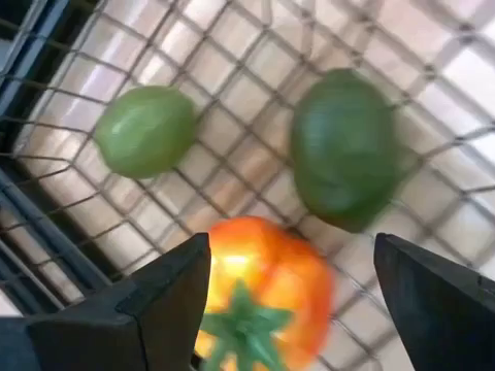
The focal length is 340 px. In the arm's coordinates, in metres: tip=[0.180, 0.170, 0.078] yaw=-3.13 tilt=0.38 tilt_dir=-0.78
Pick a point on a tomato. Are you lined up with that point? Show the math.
Tomato: pixel (264, 259)
Going straight down, the gripper lands at: (314, 221)
Error right in the image ~ -0.019 m
Error up in the image ~ -0.015 m
Image right, in the arm's axes = (cos(yaw), sin(yaw)) = (cos(-3.13), sin(-3.13)) = (-1.000, -0.012)
Image up, in the arm's axes = (-sin(yaw), cos(yaw)) = (0.012, -1.000)
Move = error right * image right + error up * image up = -0.019 * (-1.000, -0.012) + (-0.015) * (0.012, -1.000) = (0.019, 0.015) m
Target = tip + move = (0.180, 0.170) + (0.019, 0.015) = (0.199, 0.185) m
Distance to move = sqrt(0.019**2 + 0.015**2) = 0.024 m
Lined up (within 0.02 m)? 0.024 >= 0.02, so no
